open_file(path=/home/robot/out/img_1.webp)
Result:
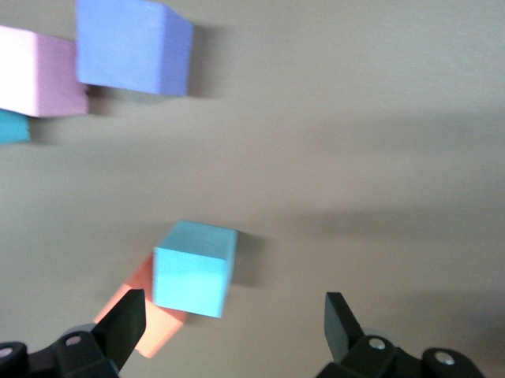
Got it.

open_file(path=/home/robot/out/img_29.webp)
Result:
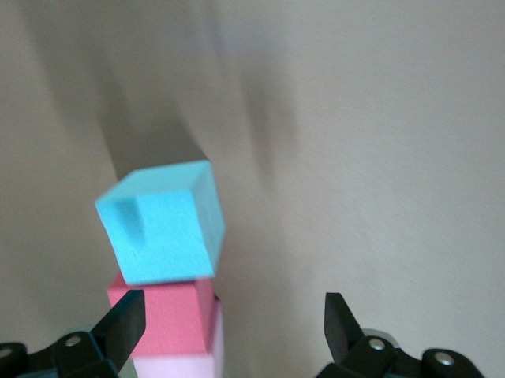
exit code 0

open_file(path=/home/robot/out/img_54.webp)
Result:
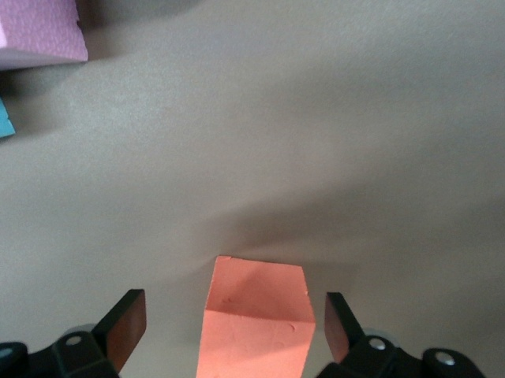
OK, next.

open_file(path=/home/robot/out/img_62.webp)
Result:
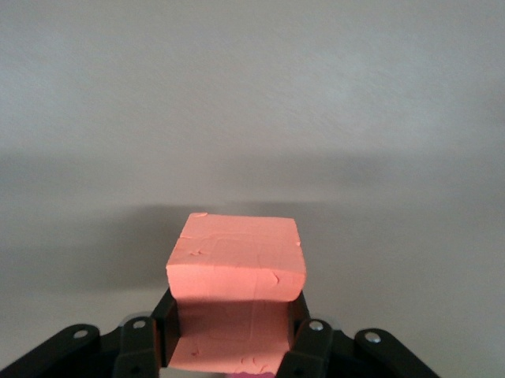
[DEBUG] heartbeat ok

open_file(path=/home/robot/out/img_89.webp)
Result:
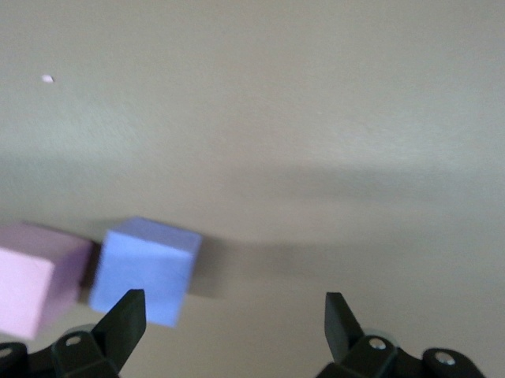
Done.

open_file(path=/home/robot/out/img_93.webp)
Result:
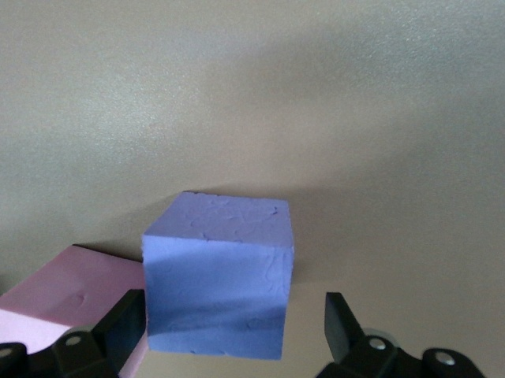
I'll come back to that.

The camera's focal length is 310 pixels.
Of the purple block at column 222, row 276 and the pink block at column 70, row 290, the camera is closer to the purple block.
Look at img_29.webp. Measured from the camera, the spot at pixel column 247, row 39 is 19 cm away.
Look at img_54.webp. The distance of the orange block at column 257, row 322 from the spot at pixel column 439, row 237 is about 14 cm.
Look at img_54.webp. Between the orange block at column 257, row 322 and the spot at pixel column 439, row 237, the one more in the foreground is the orange block at column 257, row 322.
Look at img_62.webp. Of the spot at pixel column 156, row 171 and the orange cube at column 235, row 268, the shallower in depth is the orange cube at column 235, row 268.
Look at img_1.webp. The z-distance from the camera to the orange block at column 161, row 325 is 28 cm.
